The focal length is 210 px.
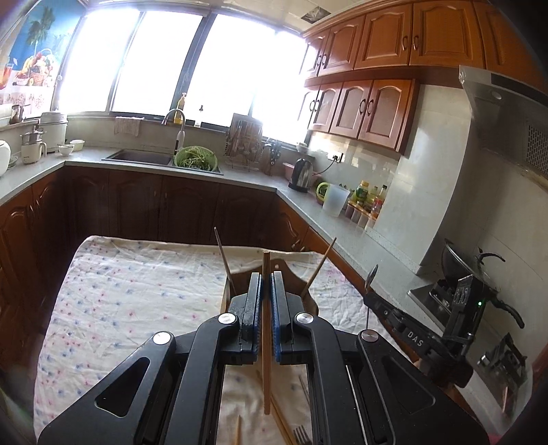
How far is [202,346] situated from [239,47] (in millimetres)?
2175

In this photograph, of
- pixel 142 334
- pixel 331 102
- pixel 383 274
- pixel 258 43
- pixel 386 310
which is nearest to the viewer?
pixel 386 310

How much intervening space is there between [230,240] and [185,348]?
1.39 m

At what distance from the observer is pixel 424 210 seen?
2.375 ft

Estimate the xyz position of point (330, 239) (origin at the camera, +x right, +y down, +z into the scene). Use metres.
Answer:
(0.275, 0.059, 0.836)

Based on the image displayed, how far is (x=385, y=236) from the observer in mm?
923

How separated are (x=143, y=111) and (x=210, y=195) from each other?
112.9 centimetres

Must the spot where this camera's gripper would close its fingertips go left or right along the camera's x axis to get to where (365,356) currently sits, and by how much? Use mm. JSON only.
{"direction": "right", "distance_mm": 34}

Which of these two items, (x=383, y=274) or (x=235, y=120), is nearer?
(x=383, y=274)

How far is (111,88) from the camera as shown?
1.21 metres

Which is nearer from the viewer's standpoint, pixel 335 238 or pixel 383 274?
pixel 383 274

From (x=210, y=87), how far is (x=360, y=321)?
1.96 m

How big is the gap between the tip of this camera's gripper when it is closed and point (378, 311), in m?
0.18

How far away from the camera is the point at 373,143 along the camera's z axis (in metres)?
0.96

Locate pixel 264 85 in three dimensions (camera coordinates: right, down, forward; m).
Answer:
(0.013, -1.315, 1.680)

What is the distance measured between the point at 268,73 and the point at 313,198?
4.318ft

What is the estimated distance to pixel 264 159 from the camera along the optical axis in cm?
165.9

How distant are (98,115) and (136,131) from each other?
1.642 feet

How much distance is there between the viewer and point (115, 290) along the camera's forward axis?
1.173 feet

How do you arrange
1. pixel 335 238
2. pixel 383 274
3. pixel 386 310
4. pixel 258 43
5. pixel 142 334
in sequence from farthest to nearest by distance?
pixel 258 43, pixel 335 238, pixel 383 274, pixel 142 334, pixel 386 310

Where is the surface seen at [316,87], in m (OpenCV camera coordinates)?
(0.447, -1.157, 1.466)

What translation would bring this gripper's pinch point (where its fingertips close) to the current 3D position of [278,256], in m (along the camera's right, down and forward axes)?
(0.047, 0.064, 0.529)

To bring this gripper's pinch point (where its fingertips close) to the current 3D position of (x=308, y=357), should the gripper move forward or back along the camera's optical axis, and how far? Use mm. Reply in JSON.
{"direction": "back", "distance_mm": 67}

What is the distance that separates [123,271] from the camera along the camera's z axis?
0.41 m

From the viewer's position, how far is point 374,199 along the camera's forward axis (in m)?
1.20

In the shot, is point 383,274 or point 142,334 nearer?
point 142,334

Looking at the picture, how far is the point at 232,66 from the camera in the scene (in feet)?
4.96
